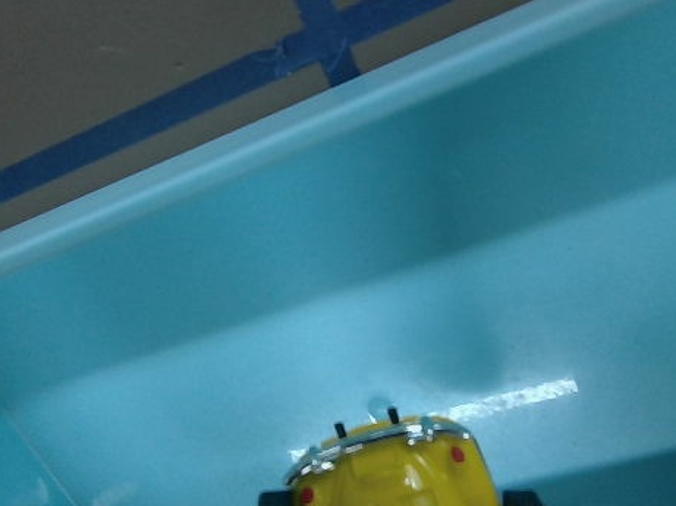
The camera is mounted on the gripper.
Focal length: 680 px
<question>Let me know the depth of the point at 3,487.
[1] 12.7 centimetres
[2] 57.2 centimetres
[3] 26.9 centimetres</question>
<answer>[3] 26.9 centimetres</answer>
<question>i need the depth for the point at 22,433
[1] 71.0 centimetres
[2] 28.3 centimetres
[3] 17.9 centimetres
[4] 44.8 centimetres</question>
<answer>[2] 28.3 centimetres</answer>
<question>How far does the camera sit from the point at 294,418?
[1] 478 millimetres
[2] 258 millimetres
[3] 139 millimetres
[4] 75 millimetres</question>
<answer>[2] 258 millimetres</answer>
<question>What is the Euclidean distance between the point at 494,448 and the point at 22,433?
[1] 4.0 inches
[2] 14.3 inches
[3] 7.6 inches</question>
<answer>[3] 7.6 inches</answer>
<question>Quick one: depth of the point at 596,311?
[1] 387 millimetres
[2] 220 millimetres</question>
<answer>[2] 220 millimetres</answer>
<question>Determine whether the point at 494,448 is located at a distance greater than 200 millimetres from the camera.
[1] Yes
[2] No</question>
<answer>[1] Yes</answer>
